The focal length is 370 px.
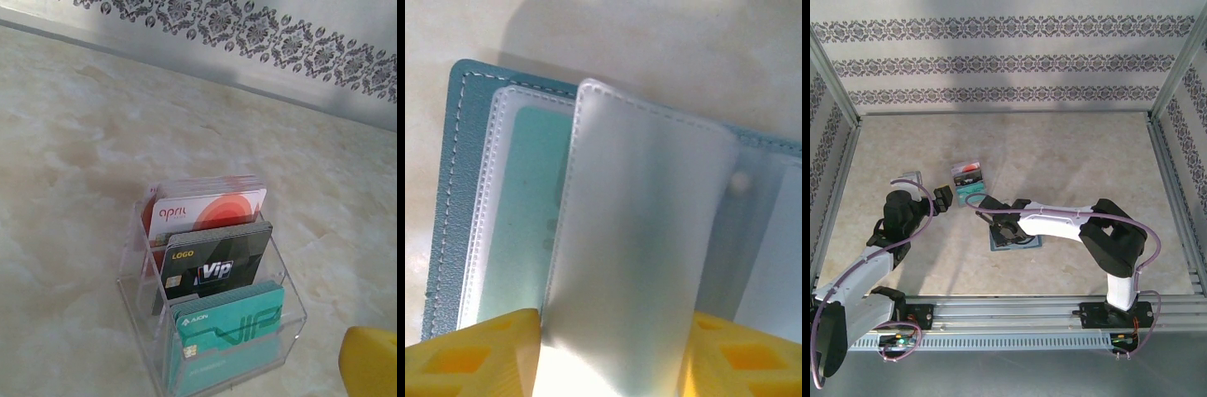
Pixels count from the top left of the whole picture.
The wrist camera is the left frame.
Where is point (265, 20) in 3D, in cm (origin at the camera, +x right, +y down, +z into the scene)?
(8.9, -24.3, 51.8)

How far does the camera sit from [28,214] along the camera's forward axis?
0.873 ft

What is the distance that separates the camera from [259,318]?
0.248 metres

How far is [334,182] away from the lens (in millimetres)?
486

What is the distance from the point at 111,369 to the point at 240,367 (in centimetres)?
8.6

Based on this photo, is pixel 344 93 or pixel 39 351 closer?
pixel 39 351

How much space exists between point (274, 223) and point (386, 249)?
148 millimetres

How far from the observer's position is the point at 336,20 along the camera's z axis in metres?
0.543

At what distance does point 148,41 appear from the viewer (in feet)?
1.641

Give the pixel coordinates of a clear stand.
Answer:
[143, 300]

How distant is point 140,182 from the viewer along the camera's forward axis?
341 millimetres

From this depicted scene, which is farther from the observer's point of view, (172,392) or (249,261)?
(249,261)

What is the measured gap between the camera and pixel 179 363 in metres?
0.209

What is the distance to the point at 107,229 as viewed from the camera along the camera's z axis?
289 millimetres

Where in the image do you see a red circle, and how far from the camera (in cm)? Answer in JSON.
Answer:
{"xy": [230, 211], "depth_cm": 25.8}

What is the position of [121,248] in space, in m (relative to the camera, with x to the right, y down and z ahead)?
(-0.061, 0.039, 0.283)

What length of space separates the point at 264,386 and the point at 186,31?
439 millimetres

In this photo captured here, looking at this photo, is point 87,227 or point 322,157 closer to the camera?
point 87,227

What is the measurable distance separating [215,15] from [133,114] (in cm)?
19.8
